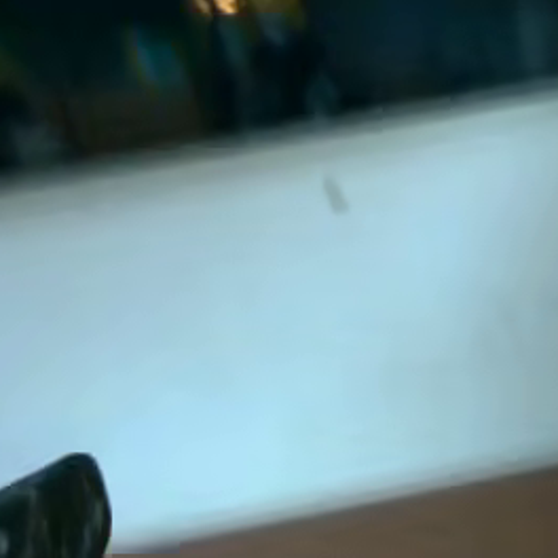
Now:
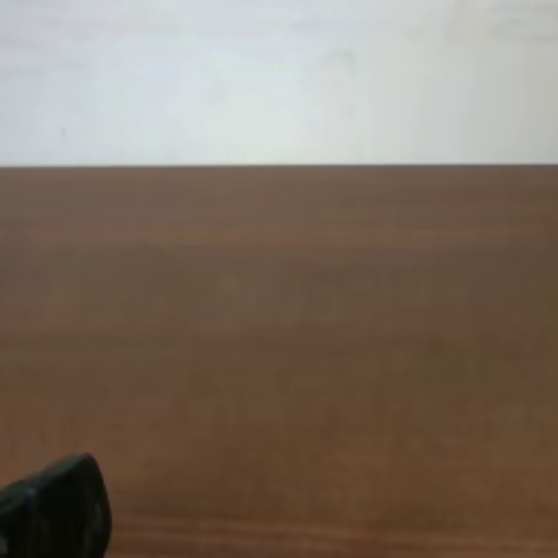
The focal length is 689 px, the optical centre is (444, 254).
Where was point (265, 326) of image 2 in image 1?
out of view
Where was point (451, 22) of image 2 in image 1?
[386, 365]
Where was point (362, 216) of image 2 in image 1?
[341, 539]
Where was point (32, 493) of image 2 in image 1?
on the gripper
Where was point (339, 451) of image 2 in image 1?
out of view
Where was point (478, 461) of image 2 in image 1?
out of view
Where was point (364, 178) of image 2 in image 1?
[336, 495]
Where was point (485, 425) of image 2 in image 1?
out of view
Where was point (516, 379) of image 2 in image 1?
out of view
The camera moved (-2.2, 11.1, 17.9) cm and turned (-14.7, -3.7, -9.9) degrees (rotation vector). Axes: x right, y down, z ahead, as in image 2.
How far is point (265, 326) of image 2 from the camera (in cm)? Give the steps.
Match in image 1: out of view, so can't triangulate
Depth by eye ≈ 41.6 cm
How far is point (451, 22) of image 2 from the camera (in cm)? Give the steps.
Match in image 1: (386, 365)
Lens distortion: small
With the camera's turn undone = (386, 365) rotated by (14.7, 3.7, 9.9) degrees = (428, 180)
Parallax in y = 180 - 22 = 158 px
Pixels from centre = 180 - 254 = -74 px
Depth = (focal length * move down - pixels from centre * move ahead) / parallax = (689 * 11.1 - (-74) * 17.9) / 158 = (7647.9 - (-1324.6)) / 158 = 8972.5 / 158 = 56.8 cm
